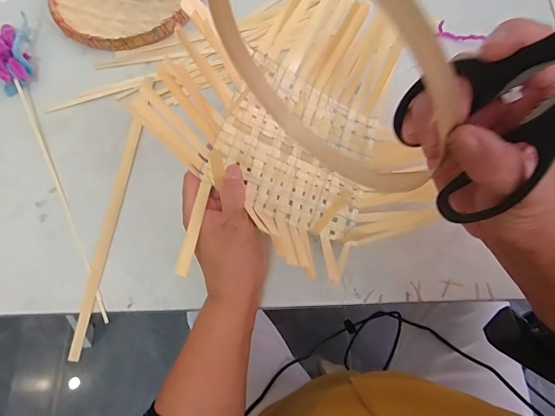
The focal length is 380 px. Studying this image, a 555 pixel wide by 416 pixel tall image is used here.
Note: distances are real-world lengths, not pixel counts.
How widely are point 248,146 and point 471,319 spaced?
435 millimetres

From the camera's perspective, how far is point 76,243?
16.48 inches

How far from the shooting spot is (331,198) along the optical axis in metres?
0.409

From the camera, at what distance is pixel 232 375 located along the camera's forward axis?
1.098 ft

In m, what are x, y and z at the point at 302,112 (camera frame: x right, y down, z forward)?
(0.028, -0.105, 0.423)

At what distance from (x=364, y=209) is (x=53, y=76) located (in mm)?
444

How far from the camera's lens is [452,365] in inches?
21.76

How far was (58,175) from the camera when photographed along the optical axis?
453mm

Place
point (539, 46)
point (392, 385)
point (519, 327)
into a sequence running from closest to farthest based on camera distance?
point (539, 46), point (519, 327), point (392, 385)

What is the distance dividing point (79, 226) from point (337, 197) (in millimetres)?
285

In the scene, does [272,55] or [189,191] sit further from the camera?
[272,55]

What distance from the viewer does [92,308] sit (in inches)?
15.32

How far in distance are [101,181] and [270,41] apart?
0.821 ft

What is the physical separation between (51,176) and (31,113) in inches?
4.02

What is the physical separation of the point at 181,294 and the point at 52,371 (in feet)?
2.901

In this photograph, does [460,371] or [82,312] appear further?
[460,371]

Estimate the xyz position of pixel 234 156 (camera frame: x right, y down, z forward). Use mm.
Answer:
(-43, -51, 383)

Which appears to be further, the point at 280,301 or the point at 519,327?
the point at 280,301

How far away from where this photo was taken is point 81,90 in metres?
0.507

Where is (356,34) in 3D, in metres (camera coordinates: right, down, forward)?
(0.083, -0.184, 0.408)

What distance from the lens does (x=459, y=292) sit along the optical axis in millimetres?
388

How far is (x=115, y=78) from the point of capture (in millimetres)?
516

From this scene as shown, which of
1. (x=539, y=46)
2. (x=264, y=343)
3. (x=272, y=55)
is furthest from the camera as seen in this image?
(x=264, y=343)
